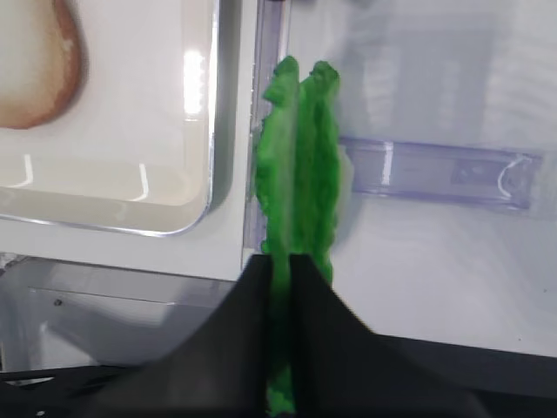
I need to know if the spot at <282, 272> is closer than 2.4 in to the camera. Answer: no
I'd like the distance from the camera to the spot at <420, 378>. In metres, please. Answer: approx. 0.062 m
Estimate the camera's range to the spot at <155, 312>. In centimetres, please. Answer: approx. 57.2 cm
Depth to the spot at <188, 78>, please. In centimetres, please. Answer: approx. 24.3 cm
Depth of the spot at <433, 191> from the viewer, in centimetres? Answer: approx. 25.4 cm
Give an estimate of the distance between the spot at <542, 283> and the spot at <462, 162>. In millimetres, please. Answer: approx. 96 mm
